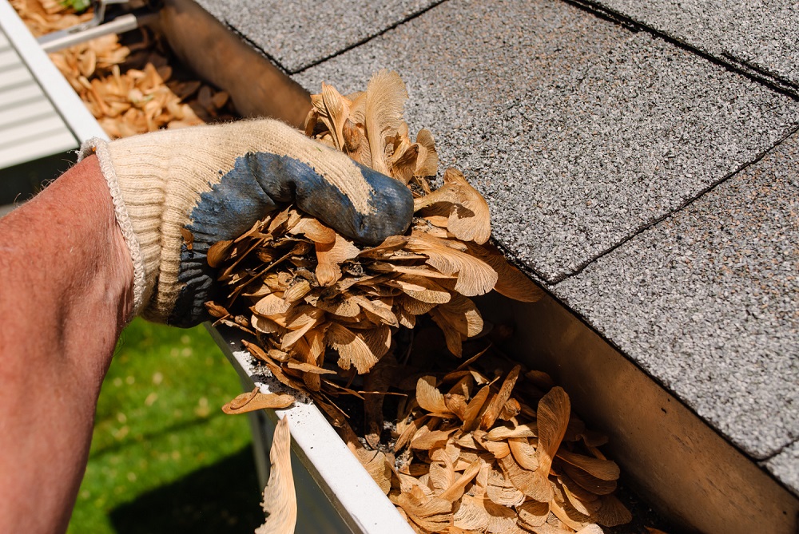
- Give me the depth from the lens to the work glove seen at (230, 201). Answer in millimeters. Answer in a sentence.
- The estimated depth of the work glove seen at (230, 201) from the camera is 582 millimeters.
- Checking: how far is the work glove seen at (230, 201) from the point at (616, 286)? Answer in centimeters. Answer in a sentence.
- The 3D distance between the work glove seen at (230, 201) and the point at (616, 286) comes to 20.8 centimeters.
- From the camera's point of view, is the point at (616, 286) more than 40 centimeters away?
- Yep.
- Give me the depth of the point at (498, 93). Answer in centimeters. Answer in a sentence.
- From the viewpoint of this photo, the point at (498, 93) is 63.5 centimeters away.
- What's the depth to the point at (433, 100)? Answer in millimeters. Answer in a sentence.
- Seen from the camera, the point at (433, 100) lies at a depth of 644 millimeters.
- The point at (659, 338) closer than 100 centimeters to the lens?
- Yep.
